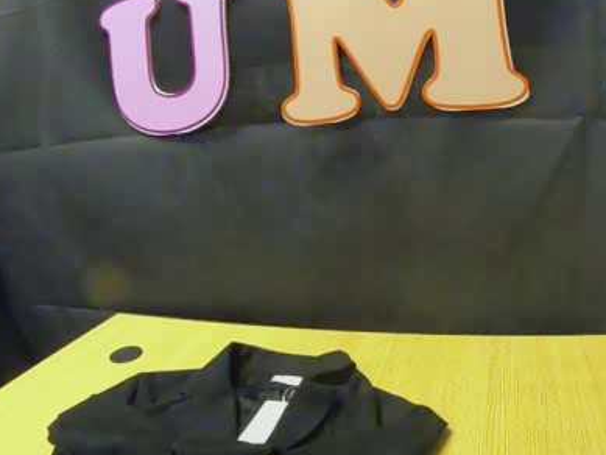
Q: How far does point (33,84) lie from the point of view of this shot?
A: 36.5in or so.
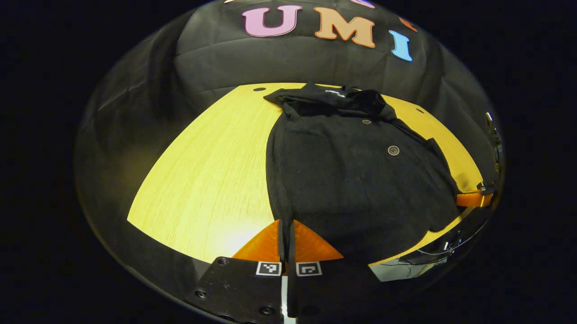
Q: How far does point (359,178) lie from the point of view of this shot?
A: 7.1in or so.
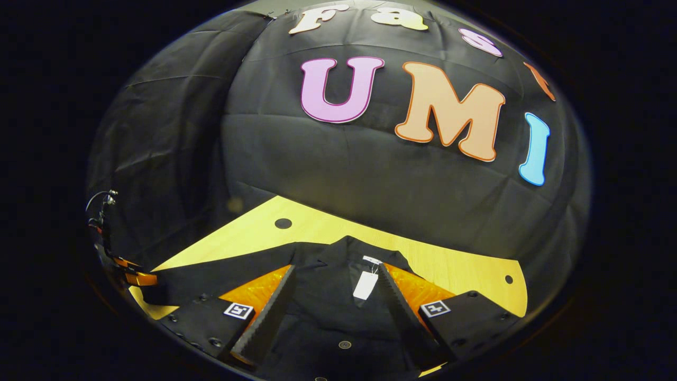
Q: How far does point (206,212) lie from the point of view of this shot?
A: 30.1in or so.
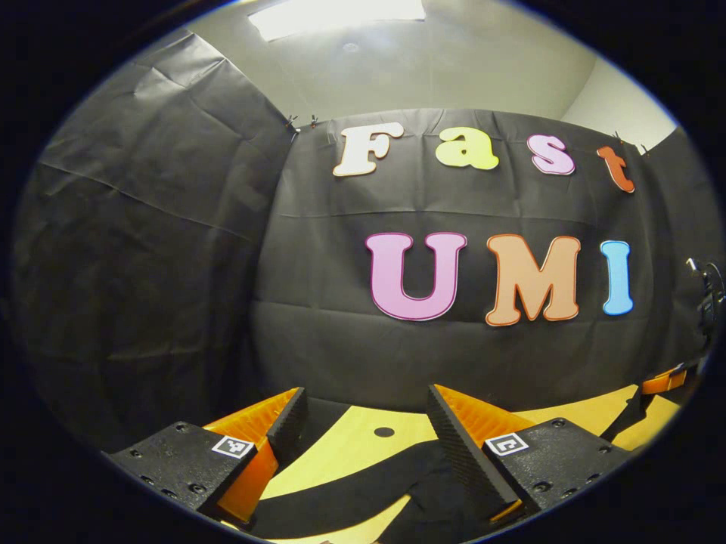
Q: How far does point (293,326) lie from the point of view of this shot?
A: 30.9in or so.
